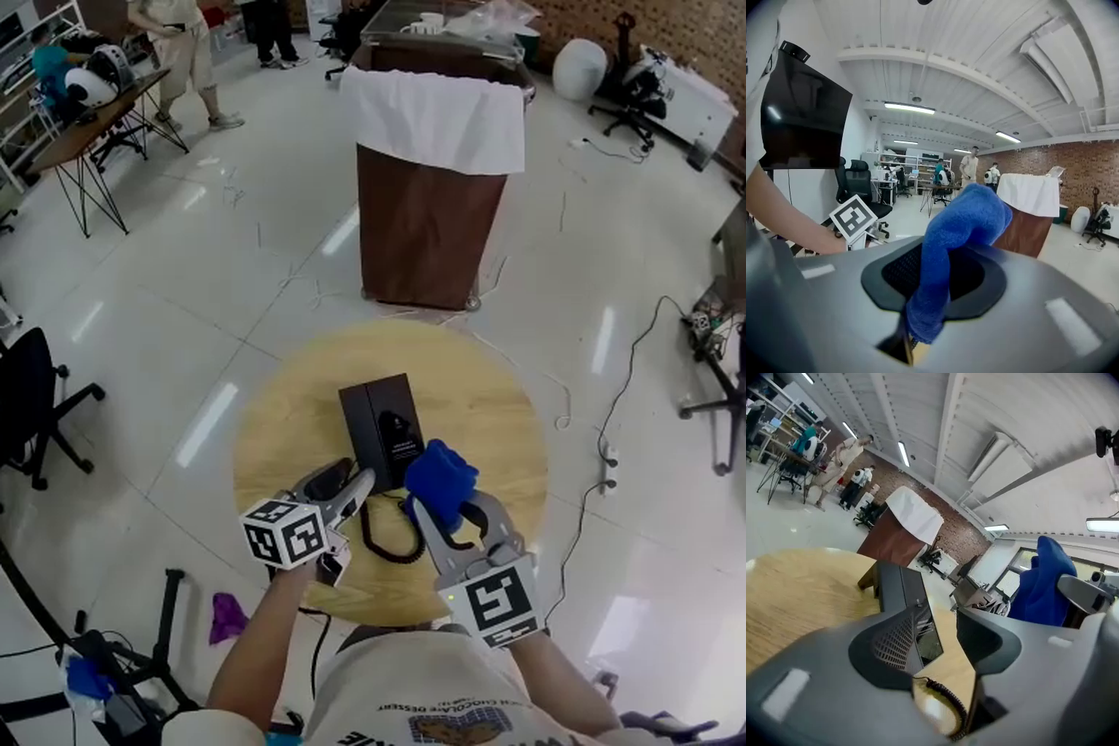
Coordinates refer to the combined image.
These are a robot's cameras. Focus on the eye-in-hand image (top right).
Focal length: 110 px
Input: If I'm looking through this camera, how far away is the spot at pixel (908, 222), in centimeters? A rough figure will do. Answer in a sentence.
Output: From the lens, the spot at pixel (908, 222) is about 220 cm away.
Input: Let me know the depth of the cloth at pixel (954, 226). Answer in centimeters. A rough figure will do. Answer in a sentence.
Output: The distance from the camera to the cloth at pixel (954, 226) is 8 cm.
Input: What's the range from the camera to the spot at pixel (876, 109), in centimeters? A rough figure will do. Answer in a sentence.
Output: The range from the camera to the spot at pixel (876, 109) is 253 cm.
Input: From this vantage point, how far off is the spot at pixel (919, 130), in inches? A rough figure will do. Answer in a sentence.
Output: Seen from the camera, the spot at pixel (919, 130) lies at a depth of 163 in.
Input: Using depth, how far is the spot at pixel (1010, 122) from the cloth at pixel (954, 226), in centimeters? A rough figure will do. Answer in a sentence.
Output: A string stretched from the spot at pixel (1010, 122) to the cloth at pixel (954, 226) would measure 415 cm.
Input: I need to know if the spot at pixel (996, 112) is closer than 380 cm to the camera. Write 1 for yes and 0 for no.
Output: 1
